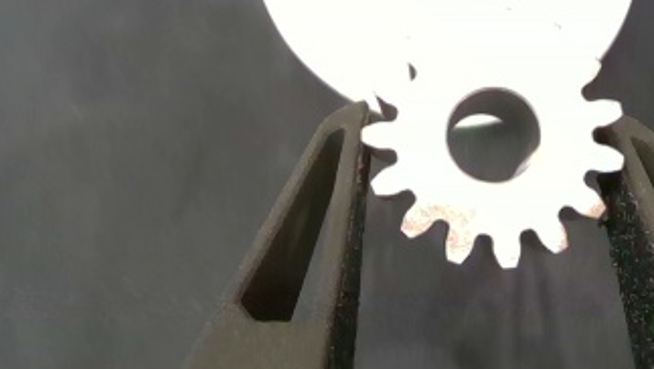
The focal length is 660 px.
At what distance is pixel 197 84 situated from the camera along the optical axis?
22.9 centimetres

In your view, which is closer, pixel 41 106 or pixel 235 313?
pixel 235 313

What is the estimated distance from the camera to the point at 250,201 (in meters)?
0.223

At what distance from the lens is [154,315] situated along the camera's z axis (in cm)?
21.9

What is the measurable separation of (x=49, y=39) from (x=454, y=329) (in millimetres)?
166

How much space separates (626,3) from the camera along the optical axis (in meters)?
0.220

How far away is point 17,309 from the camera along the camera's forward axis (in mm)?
221

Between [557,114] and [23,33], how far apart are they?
0.641ft

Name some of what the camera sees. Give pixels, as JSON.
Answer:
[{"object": "held gear", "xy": [488, 153]}]

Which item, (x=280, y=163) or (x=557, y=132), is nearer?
(x=557, y=132)

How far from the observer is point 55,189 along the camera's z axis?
22.6cm

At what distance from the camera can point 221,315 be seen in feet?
0.258

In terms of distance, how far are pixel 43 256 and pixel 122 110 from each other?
0.170ft

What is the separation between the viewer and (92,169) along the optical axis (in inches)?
8.92

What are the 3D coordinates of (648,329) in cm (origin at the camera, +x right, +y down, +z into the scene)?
(4.5, 2.0, 8.7)

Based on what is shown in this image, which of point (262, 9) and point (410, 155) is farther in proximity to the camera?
point (262, 9)

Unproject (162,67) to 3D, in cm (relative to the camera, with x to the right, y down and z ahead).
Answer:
(-5.4, -4.0, 23.0)

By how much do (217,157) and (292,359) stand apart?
15.8 cm
